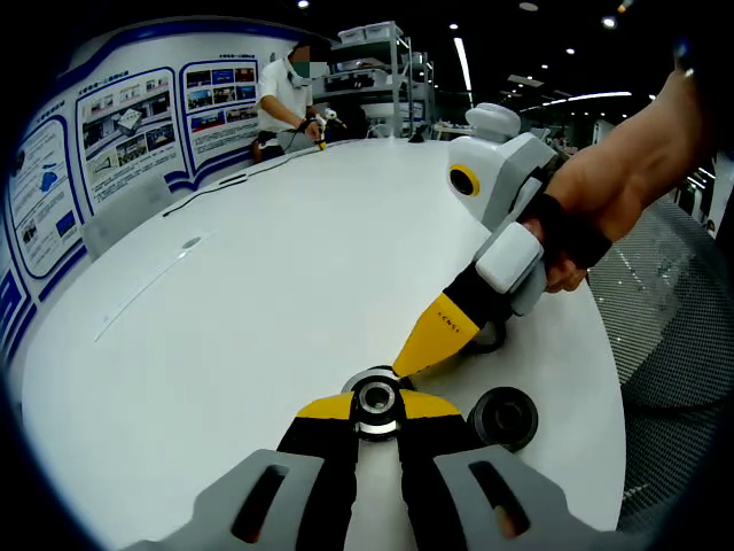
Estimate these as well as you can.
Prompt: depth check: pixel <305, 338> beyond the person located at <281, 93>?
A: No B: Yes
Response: A: No

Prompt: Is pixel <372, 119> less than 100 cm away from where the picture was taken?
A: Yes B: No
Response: B: No

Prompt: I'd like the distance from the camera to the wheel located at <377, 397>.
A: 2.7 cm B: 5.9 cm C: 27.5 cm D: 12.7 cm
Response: D: 12.7 cm

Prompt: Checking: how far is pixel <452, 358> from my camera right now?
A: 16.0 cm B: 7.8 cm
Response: A: 16.0 cm

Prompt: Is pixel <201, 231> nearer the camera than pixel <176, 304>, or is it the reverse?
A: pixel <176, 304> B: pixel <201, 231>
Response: A: pixel <176, 304>

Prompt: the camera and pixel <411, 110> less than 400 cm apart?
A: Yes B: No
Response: A: Yes

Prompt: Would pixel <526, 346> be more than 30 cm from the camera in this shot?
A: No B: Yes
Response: A: No

